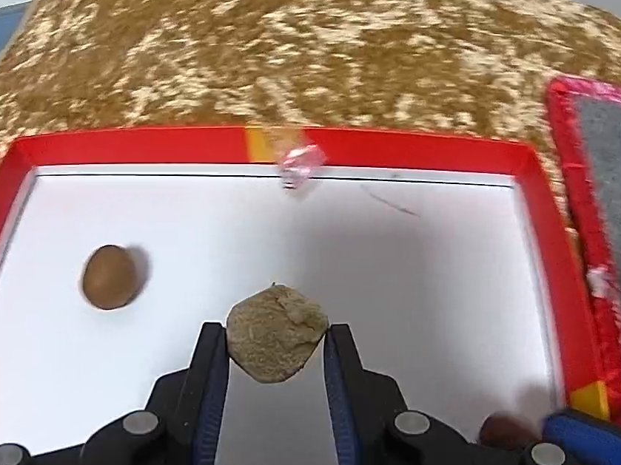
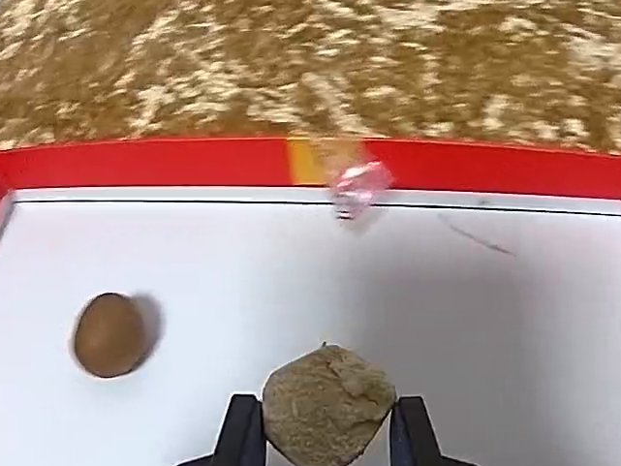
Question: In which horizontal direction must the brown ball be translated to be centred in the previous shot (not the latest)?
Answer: right

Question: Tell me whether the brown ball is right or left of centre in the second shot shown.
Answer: left

